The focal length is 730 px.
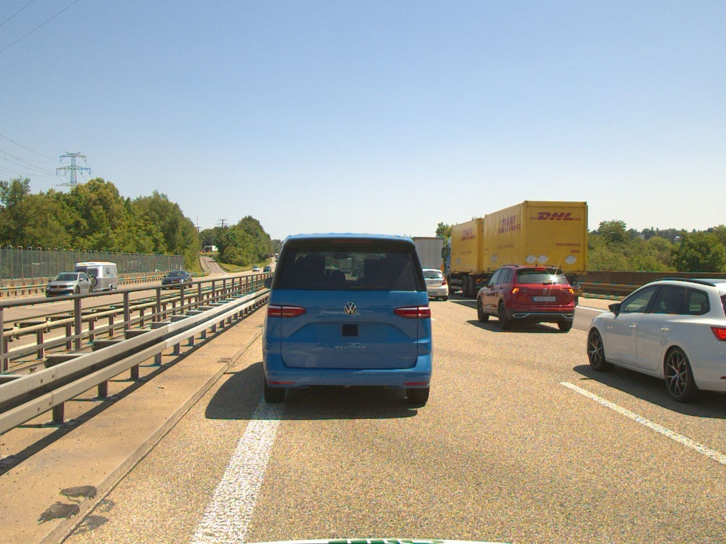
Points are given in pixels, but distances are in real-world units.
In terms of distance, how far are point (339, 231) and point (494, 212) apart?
2635 centimetres

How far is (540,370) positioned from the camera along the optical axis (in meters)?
11.2

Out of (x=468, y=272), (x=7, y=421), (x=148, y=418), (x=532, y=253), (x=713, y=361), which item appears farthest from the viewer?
(x=468, y=272)

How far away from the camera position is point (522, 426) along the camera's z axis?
732cm

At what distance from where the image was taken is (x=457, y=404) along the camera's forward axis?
27.2 ft

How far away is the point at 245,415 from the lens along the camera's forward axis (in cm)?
759

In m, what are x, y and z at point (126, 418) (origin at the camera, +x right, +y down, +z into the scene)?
(-2.27, 1.34, 7.00)

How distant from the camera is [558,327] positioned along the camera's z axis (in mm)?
19772

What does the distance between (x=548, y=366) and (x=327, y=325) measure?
5.31 metres

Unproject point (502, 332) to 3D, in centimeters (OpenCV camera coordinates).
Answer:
(340, 141, 1792)

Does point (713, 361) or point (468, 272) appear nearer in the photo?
point (713, 361)

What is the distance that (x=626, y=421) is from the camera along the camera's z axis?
24.8 feet

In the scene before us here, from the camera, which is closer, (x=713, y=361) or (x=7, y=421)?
(x=7, y=421)

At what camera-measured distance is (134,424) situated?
6703 millimetres

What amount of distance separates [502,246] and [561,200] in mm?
4076

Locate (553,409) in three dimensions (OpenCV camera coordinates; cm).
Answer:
(210, 144, 813)

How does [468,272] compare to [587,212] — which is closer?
[587,212]

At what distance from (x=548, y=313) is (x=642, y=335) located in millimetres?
8439

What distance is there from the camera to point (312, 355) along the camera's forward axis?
767 cm

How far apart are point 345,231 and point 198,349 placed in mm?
5492

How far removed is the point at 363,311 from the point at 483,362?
483cm

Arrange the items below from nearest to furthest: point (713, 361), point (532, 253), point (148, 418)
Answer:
point (148, 418) → point (713, 361) → point (532, 253)

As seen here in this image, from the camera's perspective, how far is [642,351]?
393 inches
